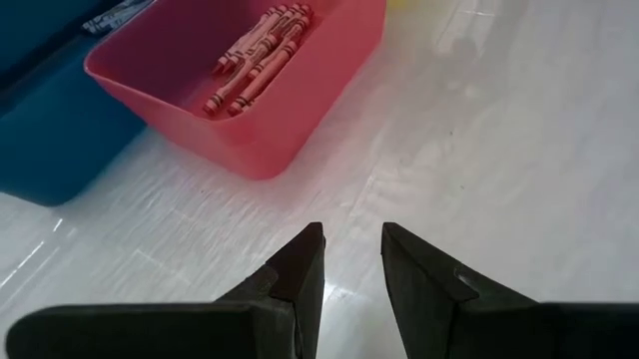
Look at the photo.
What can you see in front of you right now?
I see a pinkish-red bin holding red crayons beside a blue bin on a shiny whitish surface, with my black gripper fingers at the bottom.
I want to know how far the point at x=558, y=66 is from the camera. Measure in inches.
8.7in
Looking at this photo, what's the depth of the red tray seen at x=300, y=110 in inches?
7.5in
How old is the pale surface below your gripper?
I can't tell its age from the photo.
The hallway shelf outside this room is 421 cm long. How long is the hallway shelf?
The hallway shelf is 421 cm long.
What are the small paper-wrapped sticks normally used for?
Drawing and coloring.
